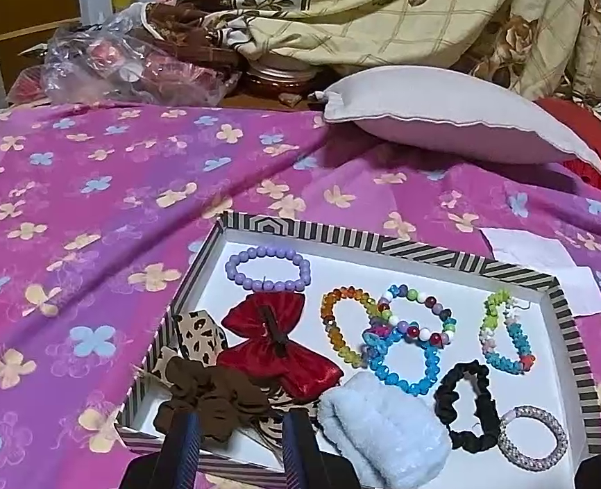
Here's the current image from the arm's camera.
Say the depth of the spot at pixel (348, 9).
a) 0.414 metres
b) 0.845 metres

b

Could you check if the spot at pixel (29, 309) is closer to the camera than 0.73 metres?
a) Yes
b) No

a

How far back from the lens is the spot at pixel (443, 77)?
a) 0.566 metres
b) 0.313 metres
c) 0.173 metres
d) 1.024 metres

a

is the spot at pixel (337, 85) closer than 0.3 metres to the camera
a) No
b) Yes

a

